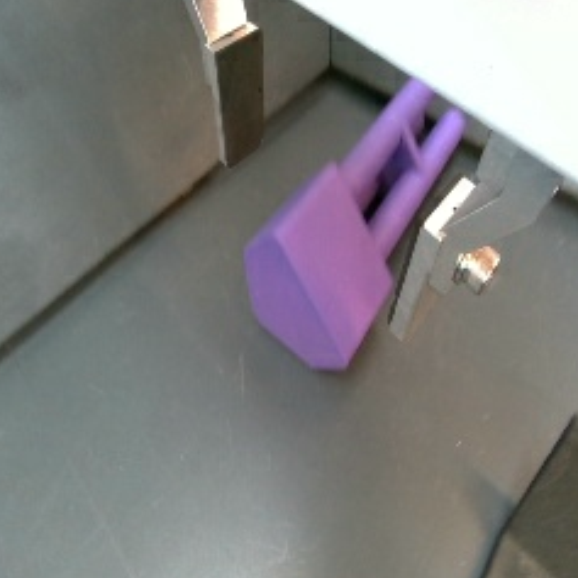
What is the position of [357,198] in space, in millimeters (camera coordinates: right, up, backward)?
(32, 31, -178)

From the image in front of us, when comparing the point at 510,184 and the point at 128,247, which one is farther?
the point at 128,247

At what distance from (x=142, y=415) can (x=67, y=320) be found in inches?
2.57

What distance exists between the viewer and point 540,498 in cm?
13.0

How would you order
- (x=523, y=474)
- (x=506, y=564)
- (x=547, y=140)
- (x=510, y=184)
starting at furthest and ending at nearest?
(x=523, y=474), (x=506, y=564), (x=510, y=184), (x=547, y=140)

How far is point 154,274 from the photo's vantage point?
0.213 m

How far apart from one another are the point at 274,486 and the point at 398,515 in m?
0.050

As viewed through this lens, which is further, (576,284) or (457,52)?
(576,284)

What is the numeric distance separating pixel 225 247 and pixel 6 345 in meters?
0.116

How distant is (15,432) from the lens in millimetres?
172

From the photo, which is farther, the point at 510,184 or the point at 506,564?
the point at 506,564

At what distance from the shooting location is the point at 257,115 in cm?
16.1

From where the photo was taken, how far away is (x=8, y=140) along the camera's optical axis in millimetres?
188

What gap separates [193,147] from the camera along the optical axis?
0.769 feet

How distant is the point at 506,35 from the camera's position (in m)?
0.063

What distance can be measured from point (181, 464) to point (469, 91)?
14.7 centimetres

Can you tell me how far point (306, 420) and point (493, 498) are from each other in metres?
0.078

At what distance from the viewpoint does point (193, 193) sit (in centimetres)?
24.2

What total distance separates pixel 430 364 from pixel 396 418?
1.08 inches

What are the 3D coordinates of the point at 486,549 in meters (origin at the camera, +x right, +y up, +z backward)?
(0.074, -0.074, -0.140)

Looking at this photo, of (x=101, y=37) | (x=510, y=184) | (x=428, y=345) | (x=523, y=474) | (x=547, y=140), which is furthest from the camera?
(x=101, y=37)

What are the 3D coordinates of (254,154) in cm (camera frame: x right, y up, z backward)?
(-2.3, 6.7, -25.7)

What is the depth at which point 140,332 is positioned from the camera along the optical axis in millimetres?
194
